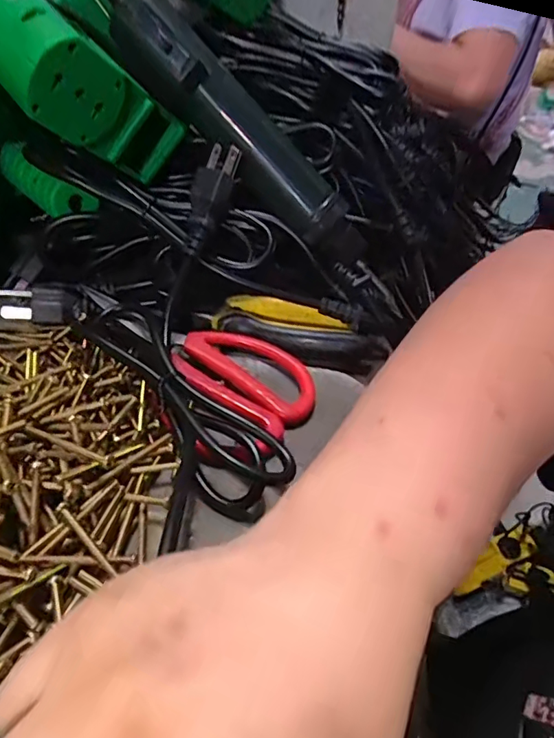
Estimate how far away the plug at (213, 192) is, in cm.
30.6
